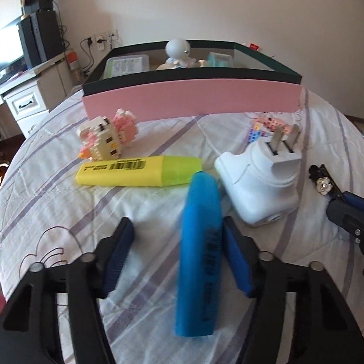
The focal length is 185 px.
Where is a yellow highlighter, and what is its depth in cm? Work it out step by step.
Pixel: (138, 171)
Opposite edges: (138, 157), (138, 187)
Size in pixels = 187 − 157 = 30 px
Real size ≈ 2.3 cm
Distance = focal length × real size / size in pixels = 185 × 2.3 / 30 = 14.2 cm
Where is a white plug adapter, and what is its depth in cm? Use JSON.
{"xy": [261, 183], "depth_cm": 9.6}
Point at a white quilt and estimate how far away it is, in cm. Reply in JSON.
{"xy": [53, 204], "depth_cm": 12.8}
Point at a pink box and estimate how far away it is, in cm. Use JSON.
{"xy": [191, 101], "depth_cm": 19.4}
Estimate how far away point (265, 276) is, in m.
0.062
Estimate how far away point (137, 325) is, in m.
0.073
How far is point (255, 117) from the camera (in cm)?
20.2
